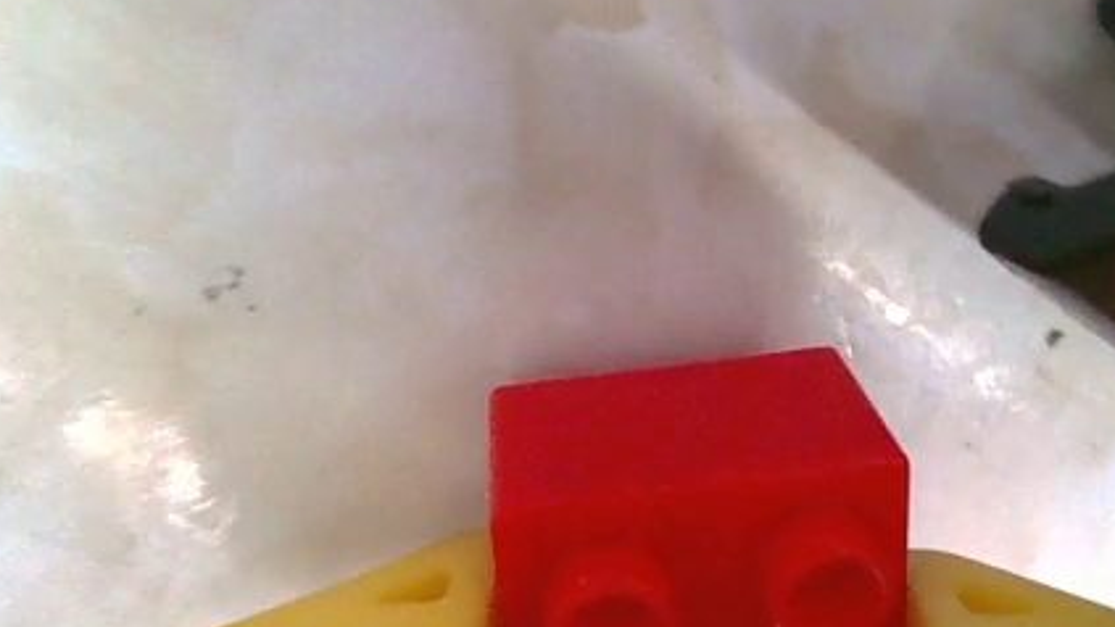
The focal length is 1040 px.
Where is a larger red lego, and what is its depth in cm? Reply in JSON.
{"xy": [697, 520], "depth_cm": 7.8}
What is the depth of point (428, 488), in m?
0.10
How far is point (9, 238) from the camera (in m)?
0.08
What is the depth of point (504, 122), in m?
0.09
